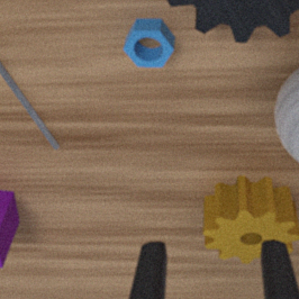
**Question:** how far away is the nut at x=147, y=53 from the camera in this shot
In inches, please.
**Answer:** roughly 6.8 inches

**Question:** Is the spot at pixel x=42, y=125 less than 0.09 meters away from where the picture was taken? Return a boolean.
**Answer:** false

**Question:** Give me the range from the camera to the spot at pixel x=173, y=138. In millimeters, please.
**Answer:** roughly 212 millimeters

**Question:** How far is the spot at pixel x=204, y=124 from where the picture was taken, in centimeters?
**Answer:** roughly 20.3 centimeters

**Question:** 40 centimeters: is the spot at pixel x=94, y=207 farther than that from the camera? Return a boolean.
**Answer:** false

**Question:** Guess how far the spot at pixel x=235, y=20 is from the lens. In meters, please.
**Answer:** roughly 0.139 meters

